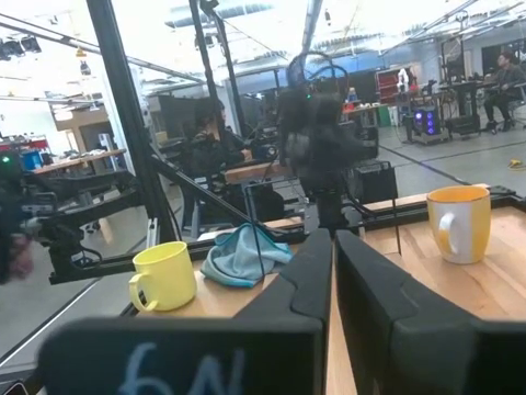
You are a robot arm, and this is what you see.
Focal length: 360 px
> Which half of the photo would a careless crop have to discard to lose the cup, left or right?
right
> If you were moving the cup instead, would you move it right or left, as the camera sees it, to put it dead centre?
left
